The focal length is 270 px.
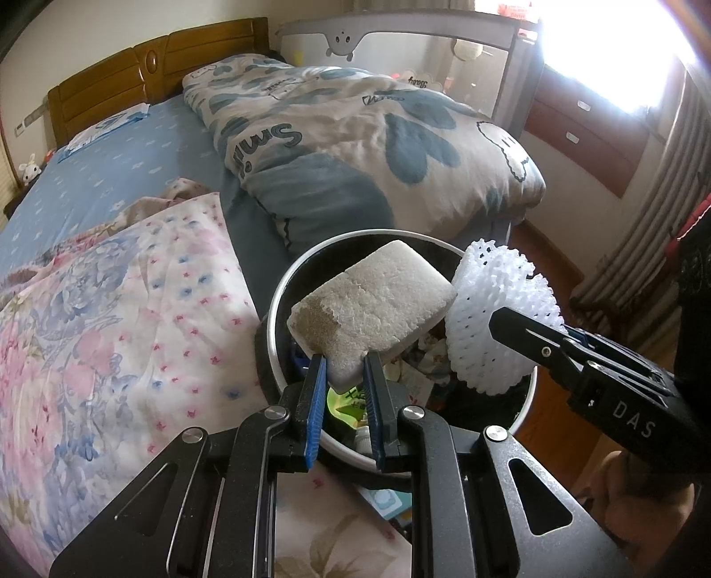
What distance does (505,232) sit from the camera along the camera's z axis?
55.4cm

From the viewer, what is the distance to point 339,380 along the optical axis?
11.8cm

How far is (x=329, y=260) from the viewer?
0.749 feet

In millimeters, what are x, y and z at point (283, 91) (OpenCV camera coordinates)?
(-199, -675, 730)

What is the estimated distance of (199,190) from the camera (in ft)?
1.372

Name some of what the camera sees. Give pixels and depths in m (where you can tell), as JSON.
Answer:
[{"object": "crib", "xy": [400, 45]}, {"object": "grey-and-blue duvet", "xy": [356, 142], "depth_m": 0.333}, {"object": "bed", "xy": [111, 178]}, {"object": "white foam fruit net", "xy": [473, 326]}, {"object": "grubby white sponge", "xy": [373, 307], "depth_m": 0.131}, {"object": "flowered quilt", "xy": [111, 320], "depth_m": 0.188}]

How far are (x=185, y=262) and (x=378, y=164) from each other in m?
0.248

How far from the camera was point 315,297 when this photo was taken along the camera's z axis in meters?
0.135

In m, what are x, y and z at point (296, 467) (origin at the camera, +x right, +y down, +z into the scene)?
(-0.013, 0.050, 0.066)

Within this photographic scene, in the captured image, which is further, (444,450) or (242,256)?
(242,256)

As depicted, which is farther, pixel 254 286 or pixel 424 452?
pixel 254 286

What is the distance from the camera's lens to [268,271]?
337 millimetres

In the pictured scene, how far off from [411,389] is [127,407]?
9.87 inches

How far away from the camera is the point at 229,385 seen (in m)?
0.167

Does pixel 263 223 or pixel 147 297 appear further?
pixel 263 223

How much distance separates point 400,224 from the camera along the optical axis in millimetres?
313

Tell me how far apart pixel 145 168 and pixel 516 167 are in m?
0.903

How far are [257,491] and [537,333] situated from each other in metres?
0.131
